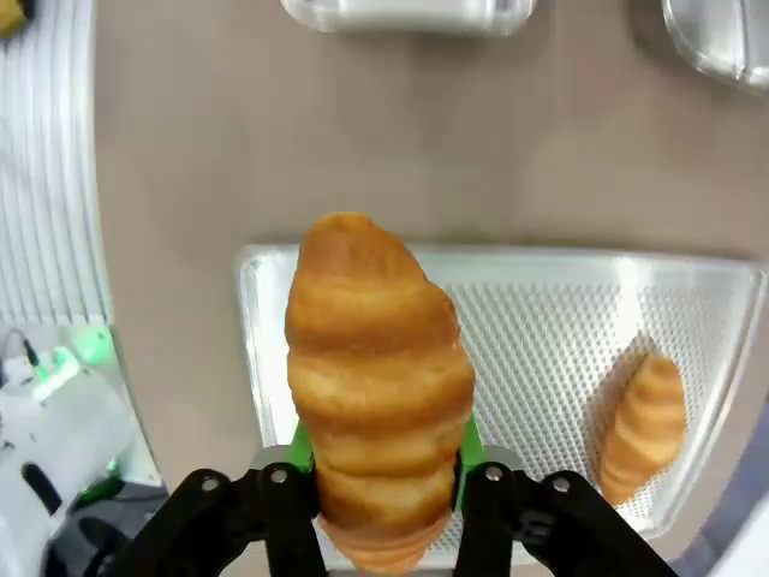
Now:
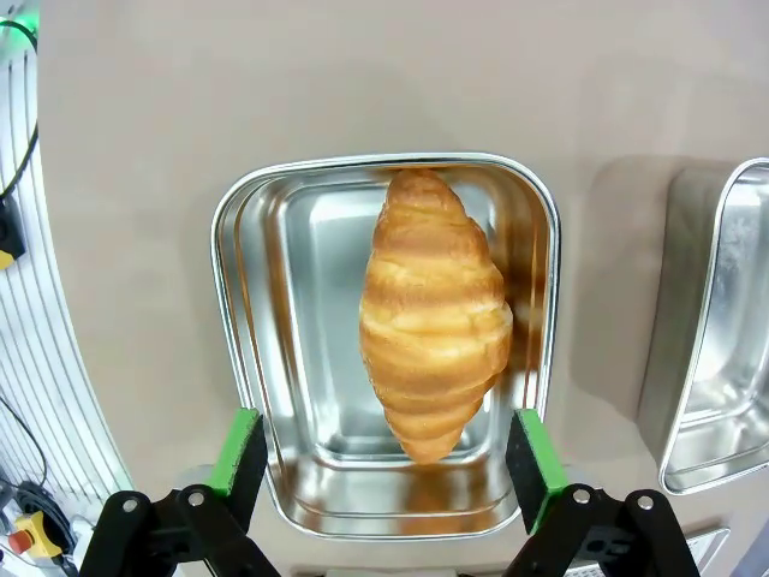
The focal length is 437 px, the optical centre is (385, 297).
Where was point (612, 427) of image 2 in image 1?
[611, 42]
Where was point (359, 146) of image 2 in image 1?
out of view
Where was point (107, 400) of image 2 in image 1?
[105, 24]
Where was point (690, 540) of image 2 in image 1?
[726, 264]
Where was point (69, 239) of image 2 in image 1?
out of view
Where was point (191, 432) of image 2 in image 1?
[186, 30]
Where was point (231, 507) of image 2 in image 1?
on the gripper
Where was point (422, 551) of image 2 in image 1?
[423, 194]
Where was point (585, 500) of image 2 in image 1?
on the gripper
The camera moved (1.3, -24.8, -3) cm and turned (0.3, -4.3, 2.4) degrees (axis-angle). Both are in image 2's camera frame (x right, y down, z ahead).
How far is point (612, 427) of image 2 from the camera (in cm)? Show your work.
Same point in image 1: (611, 42)
Lens distortion: too large to triangulate
Depth by eye ≈ 23.8 cm
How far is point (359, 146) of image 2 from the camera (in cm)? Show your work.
Same point in image 1: out of view, so can't triangulate
Depth by eye ≈ 19.3 cm
